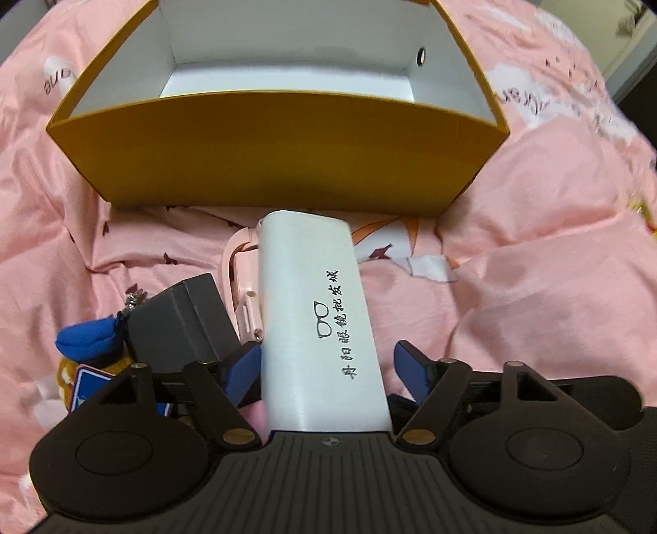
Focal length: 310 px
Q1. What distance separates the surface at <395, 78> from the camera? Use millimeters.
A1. 303 mm

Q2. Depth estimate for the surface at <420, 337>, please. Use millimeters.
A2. 188 mm

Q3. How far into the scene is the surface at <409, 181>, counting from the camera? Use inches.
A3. 7.8 in

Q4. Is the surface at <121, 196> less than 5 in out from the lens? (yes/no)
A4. no

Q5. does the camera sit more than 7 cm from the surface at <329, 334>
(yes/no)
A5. yes

